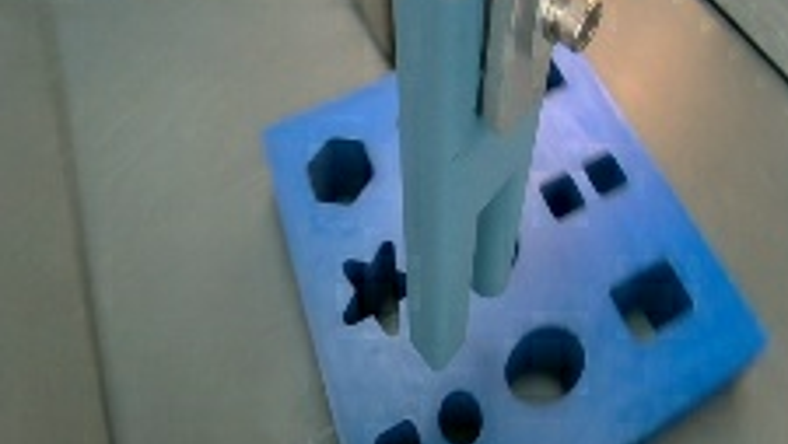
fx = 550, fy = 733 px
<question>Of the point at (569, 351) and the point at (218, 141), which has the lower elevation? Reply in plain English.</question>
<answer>It's the point at (218, 141).</answer>
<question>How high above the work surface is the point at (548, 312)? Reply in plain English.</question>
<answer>It's 5.0 centimetres up.</answer>
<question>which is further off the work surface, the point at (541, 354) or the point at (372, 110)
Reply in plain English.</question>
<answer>It's the point at (372, 110).</answer>
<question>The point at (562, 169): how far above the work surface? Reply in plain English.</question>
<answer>Its height is 5.0 centimetres.</answer>
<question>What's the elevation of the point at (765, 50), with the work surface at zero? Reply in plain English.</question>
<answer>Its height is 0.0 centimetres.</answer>
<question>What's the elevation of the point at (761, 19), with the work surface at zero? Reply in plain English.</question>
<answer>Its height is 1.5 centimetres.</answer>
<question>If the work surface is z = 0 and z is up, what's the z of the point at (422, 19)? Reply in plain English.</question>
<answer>Its height is 24.6 centimetres.</answer>
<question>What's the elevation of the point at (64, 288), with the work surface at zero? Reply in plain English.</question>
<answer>It's 1.6 centimetres up.</answer>
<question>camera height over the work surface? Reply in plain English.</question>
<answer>The camera is at 32.9 centimetres.</answer>
